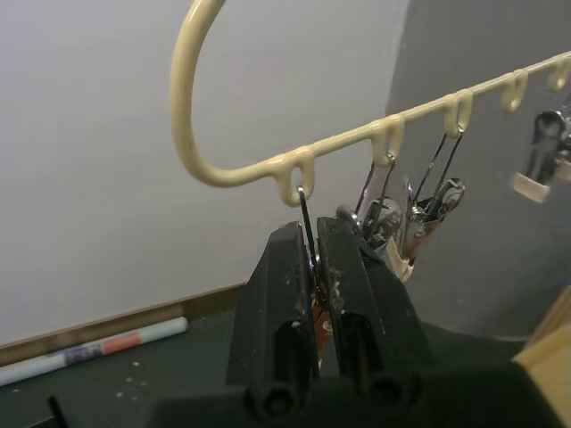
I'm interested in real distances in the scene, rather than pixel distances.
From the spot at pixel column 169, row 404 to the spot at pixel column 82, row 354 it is 1079 mm.
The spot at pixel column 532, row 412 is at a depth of 45 mm.
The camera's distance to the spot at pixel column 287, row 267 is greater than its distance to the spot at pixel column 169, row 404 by 25 mm.
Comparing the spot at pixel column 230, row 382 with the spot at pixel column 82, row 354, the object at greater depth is the spot at pixel column 82, row 354.
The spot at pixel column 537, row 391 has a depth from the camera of 49 mm.
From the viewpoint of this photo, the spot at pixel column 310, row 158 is 109 mm away.
